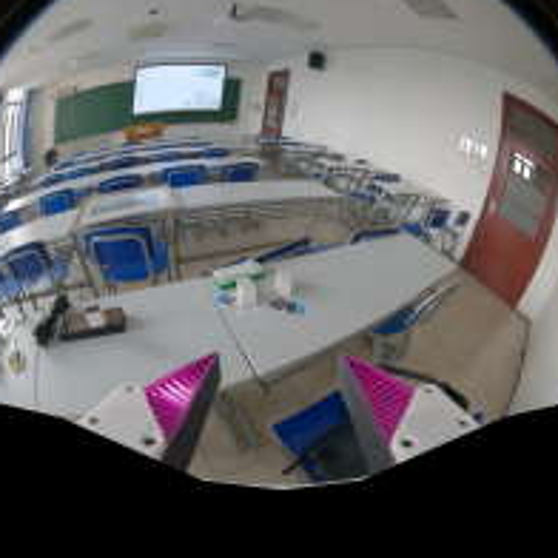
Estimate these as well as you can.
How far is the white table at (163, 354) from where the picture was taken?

around 0.54 meters

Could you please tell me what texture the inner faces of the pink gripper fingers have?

Ridged, with parallel lines

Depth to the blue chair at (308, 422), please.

around 0.83 meters

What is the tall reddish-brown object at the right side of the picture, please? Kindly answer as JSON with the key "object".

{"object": "door"}

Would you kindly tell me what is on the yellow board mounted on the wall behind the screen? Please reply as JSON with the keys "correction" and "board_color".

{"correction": "The board behind the screen is not yellow; it is green.", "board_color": "green"}

